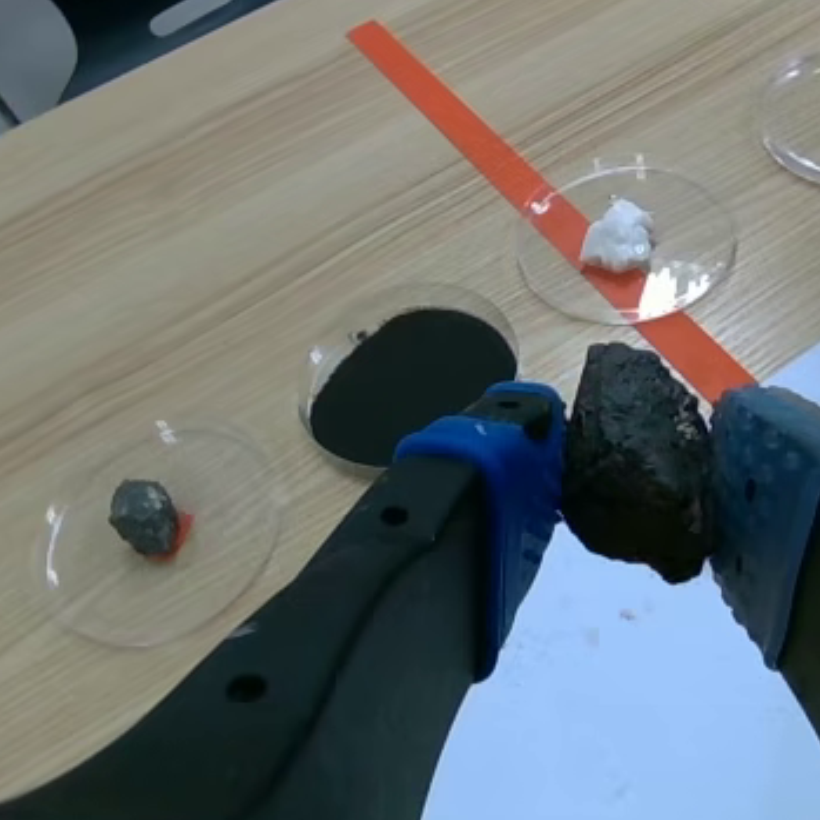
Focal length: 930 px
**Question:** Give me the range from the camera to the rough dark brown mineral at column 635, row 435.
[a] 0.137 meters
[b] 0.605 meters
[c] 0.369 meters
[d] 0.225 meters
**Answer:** a

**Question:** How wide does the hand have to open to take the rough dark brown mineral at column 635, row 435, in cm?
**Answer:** 2.1 centimeters

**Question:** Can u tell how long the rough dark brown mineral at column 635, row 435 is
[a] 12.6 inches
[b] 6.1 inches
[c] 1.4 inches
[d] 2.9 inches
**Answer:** c

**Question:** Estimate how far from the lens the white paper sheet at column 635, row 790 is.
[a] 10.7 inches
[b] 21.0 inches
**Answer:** a

